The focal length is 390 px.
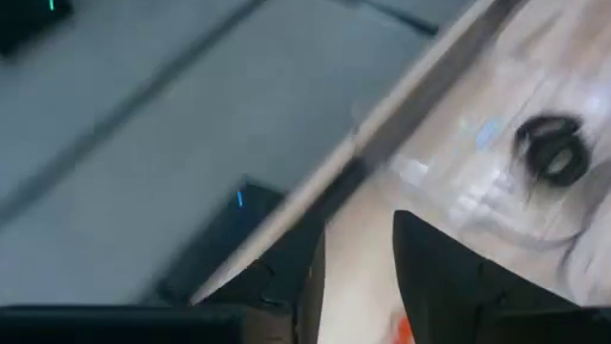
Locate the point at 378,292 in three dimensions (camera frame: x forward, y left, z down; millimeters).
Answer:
(318, -61, 99)

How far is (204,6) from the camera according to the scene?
2.091 m

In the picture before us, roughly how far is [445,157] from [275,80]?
1.407 metres

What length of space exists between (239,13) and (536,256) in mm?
1977

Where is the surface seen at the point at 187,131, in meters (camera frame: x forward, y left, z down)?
(1.645, 0.491, -0.169)

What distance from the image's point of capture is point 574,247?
30.0 cm

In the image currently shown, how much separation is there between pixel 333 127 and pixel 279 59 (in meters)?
0.480

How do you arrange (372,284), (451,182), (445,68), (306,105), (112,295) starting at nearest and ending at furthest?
(372,284) → (451,182) → (445,68) → (112,295) → (306,105)

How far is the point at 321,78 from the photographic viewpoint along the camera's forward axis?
164.1cm

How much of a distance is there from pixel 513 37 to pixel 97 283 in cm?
146.7

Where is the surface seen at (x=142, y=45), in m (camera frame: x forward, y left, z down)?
(2.016, 0.839, -0.651)

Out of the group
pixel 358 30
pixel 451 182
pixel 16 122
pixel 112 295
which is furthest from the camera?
pixel 16 122

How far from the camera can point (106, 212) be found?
1529 millimetres

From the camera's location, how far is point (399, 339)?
297mm

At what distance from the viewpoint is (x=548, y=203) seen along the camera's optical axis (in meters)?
0.321

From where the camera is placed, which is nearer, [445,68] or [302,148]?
[445,68]

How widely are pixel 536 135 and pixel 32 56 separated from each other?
2.563 metres

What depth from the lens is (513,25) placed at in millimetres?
429

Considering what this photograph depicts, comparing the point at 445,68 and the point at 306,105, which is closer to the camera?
the point at 445,68

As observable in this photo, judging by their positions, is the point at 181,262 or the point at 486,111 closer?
the point at 486,111

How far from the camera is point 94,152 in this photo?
1699mm

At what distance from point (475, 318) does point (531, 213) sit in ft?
1.019

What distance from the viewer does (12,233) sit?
5.179 ft
